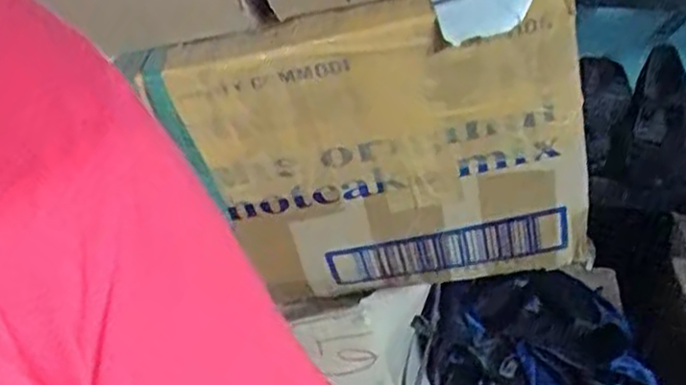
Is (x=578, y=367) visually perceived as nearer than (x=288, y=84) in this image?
No

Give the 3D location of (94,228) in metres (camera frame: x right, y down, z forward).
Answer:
(-0.059, 0.009, 0.182)

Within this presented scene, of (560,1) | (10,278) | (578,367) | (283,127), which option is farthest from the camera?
(578,367)

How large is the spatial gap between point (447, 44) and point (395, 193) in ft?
0.343

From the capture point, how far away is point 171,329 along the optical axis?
220 mm

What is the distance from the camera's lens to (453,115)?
43.3 cm

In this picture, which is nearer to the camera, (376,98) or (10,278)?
(10,278)

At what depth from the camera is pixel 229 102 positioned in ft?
1.451

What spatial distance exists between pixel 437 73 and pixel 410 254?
137mm

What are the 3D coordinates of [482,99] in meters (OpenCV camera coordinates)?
(0.080, -0.053, 0.428)

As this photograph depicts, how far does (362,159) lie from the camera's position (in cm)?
45.6

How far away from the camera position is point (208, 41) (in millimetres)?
449

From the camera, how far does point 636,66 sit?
944 mm

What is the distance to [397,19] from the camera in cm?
41.4

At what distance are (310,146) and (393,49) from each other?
7.8cm

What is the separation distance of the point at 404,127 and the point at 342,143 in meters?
0.038

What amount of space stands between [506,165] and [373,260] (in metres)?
0.113

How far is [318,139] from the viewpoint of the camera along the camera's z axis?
1.470ft

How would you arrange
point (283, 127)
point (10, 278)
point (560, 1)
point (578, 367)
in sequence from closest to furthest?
point (10, 278) → point (560, 1) → point (283, 127) → point (578, 367)

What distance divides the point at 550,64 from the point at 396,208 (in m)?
0.129

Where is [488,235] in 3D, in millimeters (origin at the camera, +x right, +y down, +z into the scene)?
(95, 28, 493)

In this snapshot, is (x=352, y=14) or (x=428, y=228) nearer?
(x=352, y=14)

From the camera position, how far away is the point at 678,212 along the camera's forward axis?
0.790m
